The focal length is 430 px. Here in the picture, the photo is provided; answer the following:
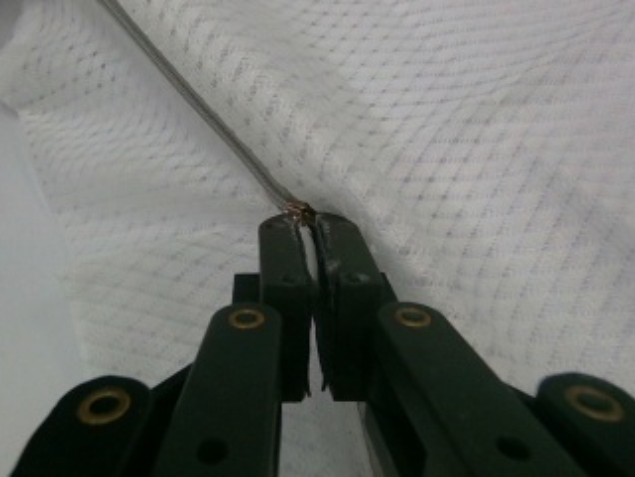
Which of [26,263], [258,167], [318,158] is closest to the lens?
[318,158]

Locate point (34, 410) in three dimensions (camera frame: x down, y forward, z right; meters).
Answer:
(0.055, 0.129, -0.090)

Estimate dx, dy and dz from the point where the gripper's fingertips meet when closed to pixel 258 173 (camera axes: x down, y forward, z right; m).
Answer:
(-0.026, 0.015, -0.016)

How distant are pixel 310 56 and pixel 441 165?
0.205 feet

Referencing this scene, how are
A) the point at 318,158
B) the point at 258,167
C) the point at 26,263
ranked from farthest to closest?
the point at 26,263 → the point at 258,167 → the point at 318,158

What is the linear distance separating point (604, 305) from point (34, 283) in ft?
0.579

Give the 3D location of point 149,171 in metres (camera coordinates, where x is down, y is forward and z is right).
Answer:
(-0.023, 0.147, -0.059)

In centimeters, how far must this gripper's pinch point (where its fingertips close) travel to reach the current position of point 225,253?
3.4

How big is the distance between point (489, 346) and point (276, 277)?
0.217 feet

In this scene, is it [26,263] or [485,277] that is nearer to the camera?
[485,277]

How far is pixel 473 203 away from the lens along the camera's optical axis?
130mm

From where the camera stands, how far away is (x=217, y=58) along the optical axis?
116 millimetres

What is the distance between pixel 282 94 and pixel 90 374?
9.9cm

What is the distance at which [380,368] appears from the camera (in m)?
0.075

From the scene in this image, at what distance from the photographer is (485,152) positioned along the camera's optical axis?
0.136 metres

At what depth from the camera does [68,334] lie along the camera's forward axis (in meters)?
0.136

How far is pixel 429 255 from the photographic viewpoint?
11.8 centimetres

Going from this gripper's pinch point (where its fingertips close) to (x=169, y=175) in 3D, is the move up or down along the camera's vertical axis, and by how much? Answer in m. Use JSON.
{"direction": "up", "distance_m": 0.028}

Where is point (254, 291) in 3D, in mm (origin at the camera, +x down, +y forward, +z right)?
(11, 86, -13)

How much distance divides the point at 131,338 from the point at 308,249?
0.068 metres

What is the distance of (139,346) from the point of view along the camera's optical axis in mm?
118

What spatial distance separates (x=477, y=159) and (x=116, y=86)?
135mm

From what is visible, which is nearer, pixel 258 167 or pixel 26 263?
pixel 258 167

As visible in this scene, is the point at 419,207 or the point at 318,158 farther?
the point at 419,207

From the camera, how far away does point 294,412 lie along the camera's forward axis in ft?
0.323

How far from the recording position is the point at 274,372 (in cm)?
6.0

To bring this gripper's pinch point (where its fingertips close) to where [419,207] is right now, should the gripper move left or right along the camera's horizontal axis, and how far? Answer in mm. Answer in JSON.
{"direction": "right", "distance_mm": 31}
